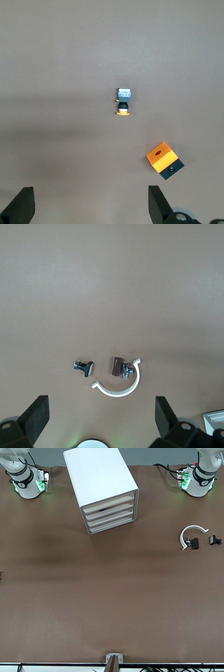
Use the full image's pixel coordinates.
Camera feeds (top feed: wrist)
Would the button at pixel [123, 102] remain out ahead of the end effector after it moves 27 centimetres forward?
yes
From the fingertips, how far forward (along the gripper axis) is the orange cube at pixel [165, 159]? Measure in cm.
about 37.3 centimetres
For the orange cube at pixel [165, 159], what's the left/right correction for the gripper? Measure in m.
right: 0.186 metres
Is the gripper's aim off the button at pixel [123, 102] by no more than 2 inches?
no
